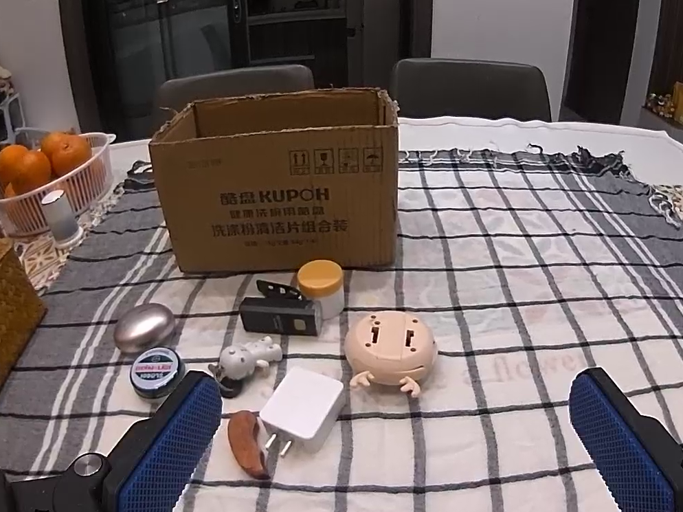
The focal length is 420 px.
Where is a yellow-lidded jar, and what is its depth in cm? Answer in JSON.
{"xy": [320, 287], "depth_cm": 35.1}
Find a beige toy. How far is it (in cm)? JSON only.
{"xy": [392, 349], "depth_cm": 29.9}
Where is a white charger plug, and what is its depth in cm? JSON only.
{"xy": [301, 412], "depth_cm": 26.8}
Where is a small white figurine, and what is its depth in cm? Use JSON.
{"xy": [247, 359], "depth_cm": 30.0}
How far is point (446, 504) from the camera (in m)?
0.235
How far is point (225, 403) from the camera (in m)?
0.294
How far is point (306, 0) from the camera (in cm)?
316.1
